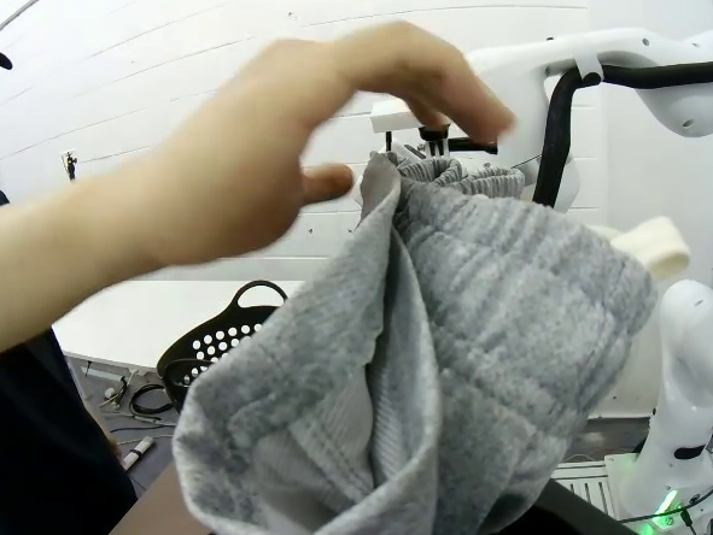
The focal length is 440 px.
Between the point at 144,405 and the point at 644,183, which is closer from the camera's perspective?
the point at 644,183

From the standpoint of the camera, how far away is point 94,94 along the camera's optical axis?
6.132ft

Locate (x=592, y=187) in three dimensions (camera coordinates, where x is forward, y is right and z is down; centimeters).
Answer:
(146.8, 89.3, -30.7)

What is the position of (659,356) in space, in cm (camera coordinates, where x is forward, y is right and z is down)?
(157.3, 133.6, 38.2)

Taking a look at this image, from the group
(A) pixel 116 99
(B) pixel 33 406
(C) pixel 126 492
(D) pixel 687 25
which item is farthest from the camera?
(A) pixel 116 99

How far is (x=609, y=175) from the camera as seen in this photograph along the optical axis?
1.428m

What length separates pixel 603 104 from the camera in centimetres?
135.5

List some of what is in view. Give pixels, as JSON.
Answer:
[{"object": "bunched waistband", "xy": [450, 345]}]

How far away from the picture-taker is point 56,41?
182.8 cm

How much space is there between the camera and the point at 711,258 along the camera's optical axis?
137.8 centimetres

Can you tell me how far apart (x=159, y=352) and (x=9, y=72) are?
248.5cm

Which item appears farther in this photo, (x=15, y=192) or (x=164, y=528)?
(x=15, y=192)

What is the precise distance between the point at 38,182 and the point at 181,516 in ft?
8.182

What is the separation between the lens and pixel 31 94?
1.967 m

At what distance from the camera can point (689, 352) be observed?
47.7 centimetres

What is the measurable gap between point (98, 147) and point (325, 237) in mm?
1329

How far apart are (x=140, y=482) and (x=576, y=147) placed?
2.206 metres

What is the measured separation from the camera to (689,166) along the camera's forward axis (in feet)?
4.297
